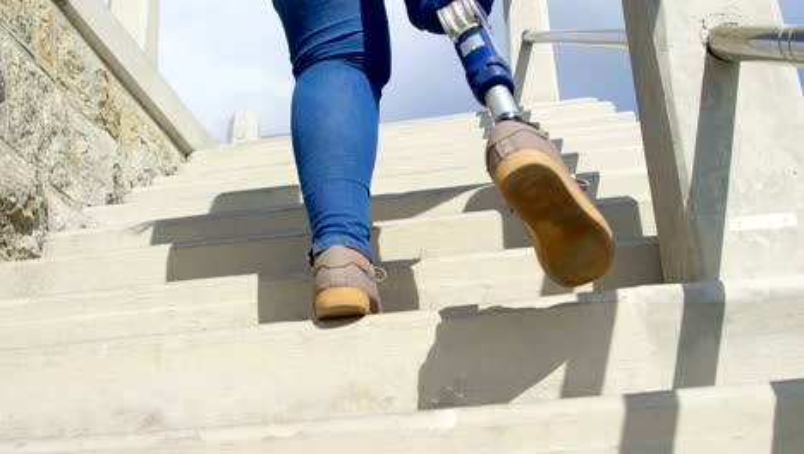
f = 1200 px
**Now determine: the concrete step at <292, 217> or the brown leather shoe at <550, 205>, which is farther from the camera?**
concrete step

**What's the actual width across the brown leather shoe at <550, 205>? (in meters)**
0.08

